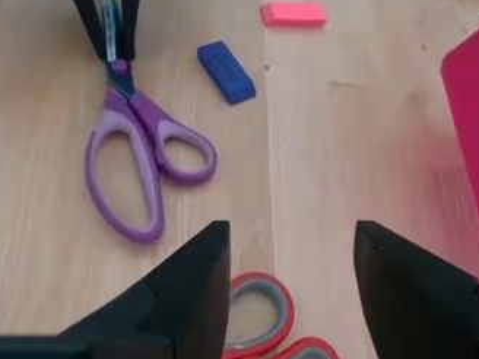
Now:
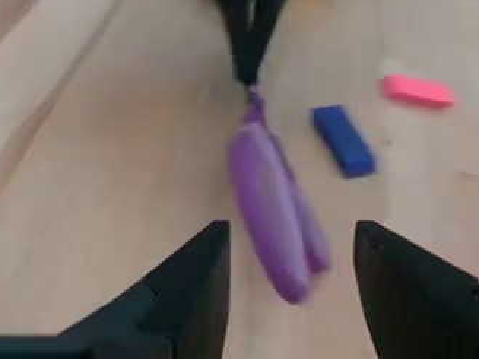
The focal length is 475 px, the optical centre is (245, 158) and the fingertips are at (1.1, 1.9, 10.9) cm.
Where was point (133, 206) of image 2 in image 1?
[47, 165]
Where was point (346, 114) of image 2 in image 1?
[228, 48]
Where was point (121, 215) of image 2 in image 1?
[38, 174]
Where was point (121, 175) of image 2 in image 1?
[34, 140]
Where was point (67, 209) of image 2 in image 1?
out of view
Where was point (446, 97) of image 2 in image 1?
[319, 15]
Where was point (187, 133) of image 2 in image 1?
[87, 93]
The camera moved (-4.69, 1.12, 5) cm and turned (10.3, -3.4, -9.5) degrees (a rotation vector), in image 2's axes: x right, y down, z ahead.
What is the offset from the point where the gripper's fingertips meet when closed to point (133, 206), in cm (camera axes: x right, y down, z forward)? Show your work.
Same point in image 1: (47, 165)
Lens distortion: small
Without the rotation = (47, 165) rotated by (-10.3, 3.4, 9.5) degrees = (72, 220)
Shift in x = 72 − 133 = -61 px
Pixels from centre = 72 − 245 = -173 px
Depth = (focal length × move right − pixels from centre × move ahead) / shift = (475 × (-4.69) − (-173) × 5) / (-61) = (-2227.75 − (-865)) / (-61) = -1362.75 / (-61) = 22.3 cm
Right of the camera = (x − centre x) × depth / focal length = (133 − 245) × 22.3 / 475 = -5.3 cm
Down from the camera = (y − centre y) × depth / focal length = (206 − 158) × 22.3 / 475 = 2.3 cm
Offset = (right, down, depth) − fingertips = (-5.3, 2.3, 22.3) − (1.1, 1.9, 10.9) = (-6.4, 0.4, 11.4) cm
Between the fingers? no
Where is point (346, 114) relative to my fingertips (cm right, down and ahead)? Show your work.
Same point in image 1: (228, 48)
Lens distortion: small
Without the rotation = (228, 48) rotated by (-10.3, 3.4, 9.5) degrees = (267, 136)
Shift in x = 267 − 346 = -79 px
Pixels from centre = 267 − 245 = 22 px
Depth = (focal length × move right − pixels from centre × move ahead) / shift = (475 × (-4.69) − 22 × 5) / (-79) = (-2227.75 − 110) / (-79) = -2337.75 / (-79) = 29.6 cm
Right of the camera = (x − centre x) × depth / focal length = (346 − 245) × 29.6 / 475 = 6.3 cm
Down from the camera = (y − centre y) × depth / focal length = (114 − 158) × 29.6 / 475 = -2.7 cm
Offset = (right, down, depth) − fingertips = (6.3, -2.7, 29.6) − (1.1, 1.9, 10.9) = (5.2, -4.6, 18.7) cm
Between the fingers? no
